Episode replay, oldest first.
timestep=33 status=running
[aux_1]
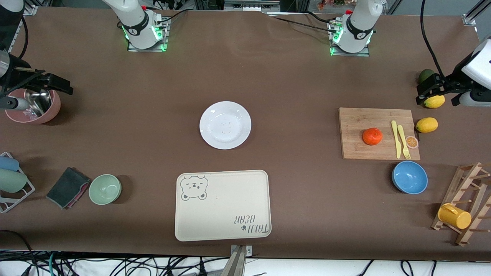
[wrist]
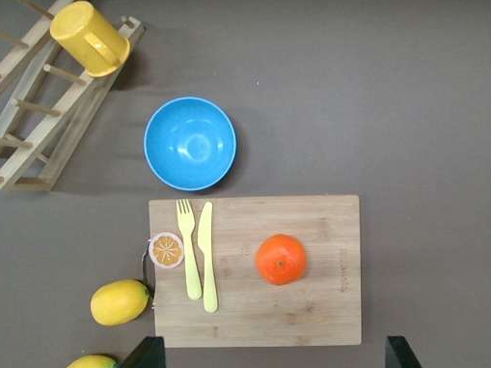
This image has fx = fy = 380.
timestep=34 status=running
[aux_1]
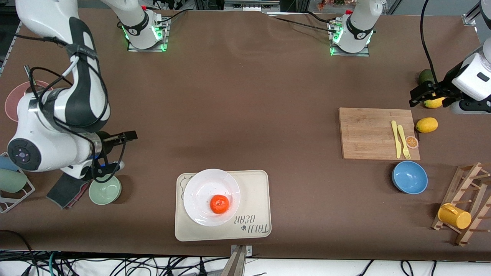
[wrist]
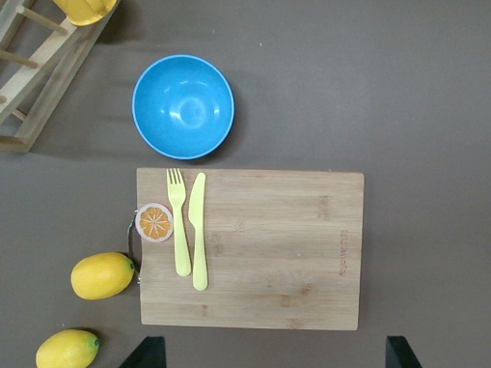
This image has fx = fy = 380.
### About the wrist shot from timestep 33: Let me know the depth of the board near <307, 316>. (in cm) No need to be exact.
59 cm

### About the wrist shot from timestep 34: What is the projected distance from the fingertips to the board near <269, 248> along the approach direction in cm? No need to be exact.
38 cm

